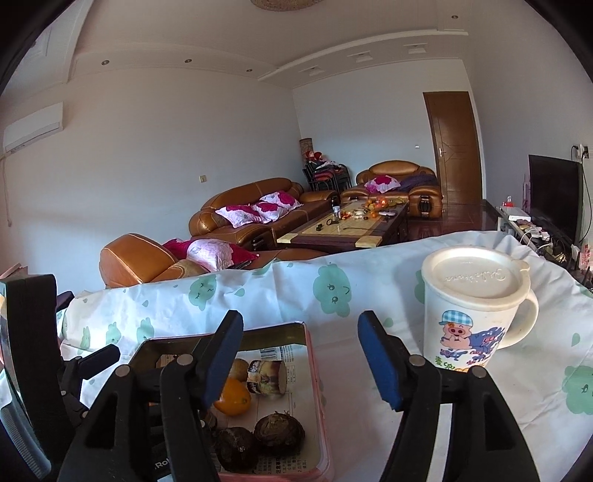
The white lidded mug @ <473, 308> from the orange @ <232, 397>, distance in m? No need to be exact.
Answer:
0.2
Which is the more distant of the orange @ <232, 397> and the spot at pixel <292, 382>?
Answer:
spot at pixel <292, 382>
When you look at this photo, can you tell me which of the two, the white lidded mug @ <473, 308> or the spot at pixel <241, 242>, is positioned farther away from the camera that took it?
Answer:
spot at pixel <241, 242>
